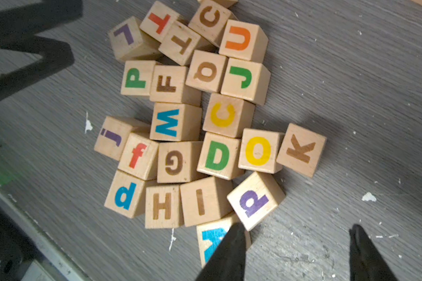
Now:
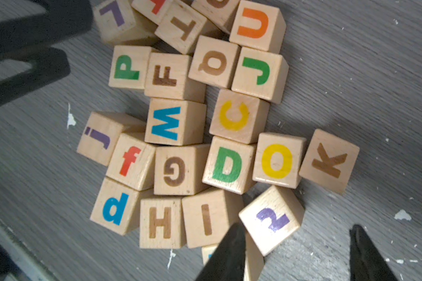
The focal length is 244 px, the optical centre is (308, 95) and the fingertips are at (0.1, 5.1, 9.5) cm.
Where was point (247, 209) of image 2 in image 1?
[233, 192]
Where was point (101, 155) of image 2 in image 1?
[114, 151]
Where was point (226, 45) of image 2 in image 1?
[216, 56]
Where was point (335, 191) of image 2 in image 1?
[308, 175]
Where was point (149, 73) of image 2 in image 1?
[154, 82]
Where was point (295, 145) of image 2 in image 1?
[273, 137]
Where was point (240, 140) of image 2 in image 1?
[228, 135]
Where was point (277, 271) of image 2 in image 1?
[262, 250]
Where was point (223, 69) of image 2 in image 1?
[214, 76]
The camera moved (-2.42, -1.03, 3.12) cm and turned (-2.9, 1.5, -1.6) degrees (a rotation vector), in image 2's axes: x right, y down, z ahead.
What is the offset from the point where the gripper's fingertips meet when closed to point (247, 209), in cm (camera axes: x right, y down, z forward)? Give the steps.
Match in image 1: (233, 192)
Lens distortion: small
Without the rotation = (233, 192) rotated by (2.9, -1.5, 1.6) degrees = (225, 177)
Parallax in y = 177 - 209 = -32 px
Pixels from centre = 177 - 95 = 82 px
Depth = (focal length · move down - pixels from centre · move ahead) / parallax = (244 · (-1.03) - 82 · 3.12) / (-32) = (-251.32 - 255.84) / (-32) = -507.16 / (-32) = 15.8 cm
Right of the camera ≈ -4.0 cm
Down from the camera ≈ 6.9 cm
Offset = (right, down, depth) - fingertips = (-4.0, 6.9, 15.8) - (0.1, 5.1, 9.5) = (-4.1, 1.8, 6.3) cm
Between the fingers? no
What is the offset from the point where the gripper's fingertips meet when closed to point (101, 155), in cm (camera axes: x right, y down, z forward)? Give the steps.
Match in image 1: (114, 151)
Lens distortion: small
Without the rotation = (114, 151) rotated by (2.9, -1.5, 1.6) degrees = (104, 134)
Parallax in y = 134 - 155 = -21 px
Pixels from centre = 134 - 95 = 39 px
Depth = (focal length · move down - pixels from centre · move ahead) / parallax = (244 · (-1.03) - 39 · 3.12) / (-21) = (-251.32 - 121.68) / (-21) = -373 / (-21) = 17.8 cm
Right of the camera ≈ -15.2 cm
Down from the camera ≈ 4.0 cm
Offset = (right, down, depth) - fingertips = (-15.2, 4.0, 17.8) - (0.1, 5.1, 9.5) = (-15.3, -1.1, 8.3) cm
Between the fingers? no
